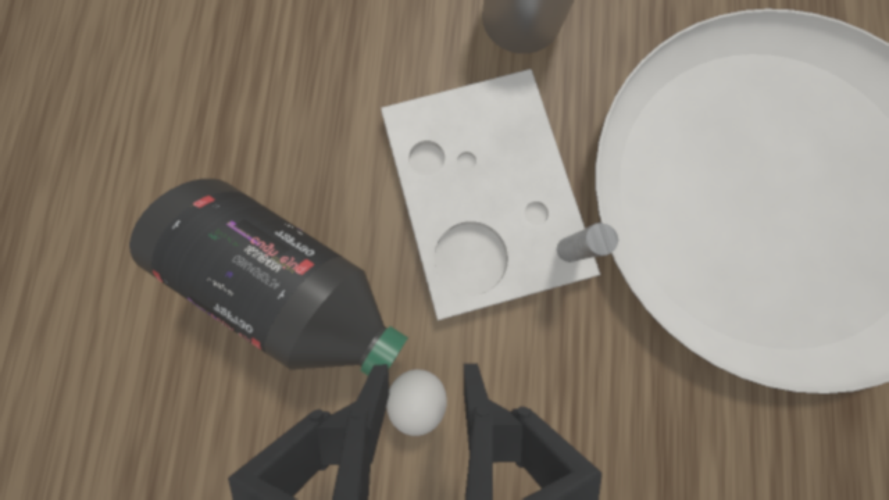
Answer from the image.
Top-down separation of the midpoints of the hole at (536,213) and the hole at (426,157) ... 3.3 inches
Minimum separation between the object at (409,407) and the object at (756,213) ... 5.3 inches
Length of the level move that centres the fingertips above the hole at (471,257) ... 2.7 inches
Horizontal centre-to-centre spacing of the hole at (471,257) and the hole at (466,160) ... 2.7 inches
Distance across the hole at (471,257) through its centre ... 2.0 inches
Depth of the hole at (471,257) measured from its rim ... 0.3 inches
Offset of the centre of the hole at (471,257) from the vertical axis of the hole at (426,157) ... 3.0 inches
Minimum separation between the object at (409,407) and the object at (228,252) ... 0.3 inches
